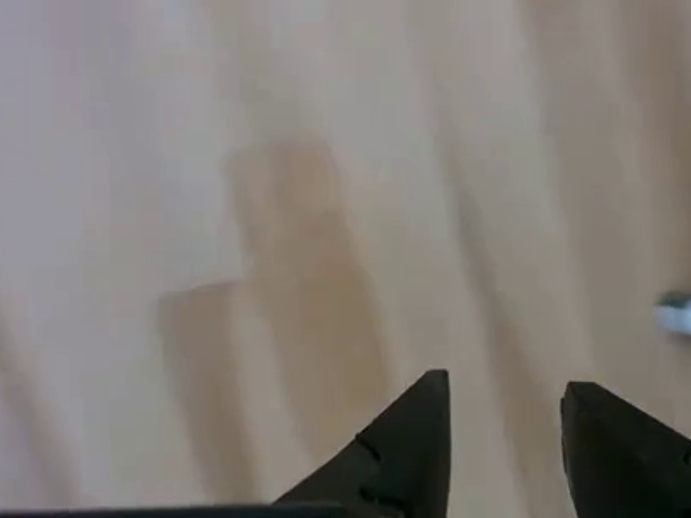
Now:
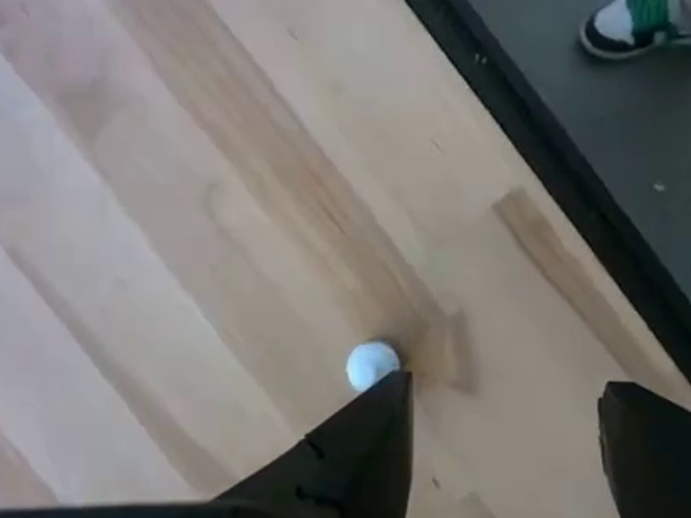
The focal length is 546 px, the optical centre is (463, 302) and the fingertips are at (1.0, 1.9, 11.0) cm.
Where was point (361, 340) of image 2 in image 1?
[678, 290]
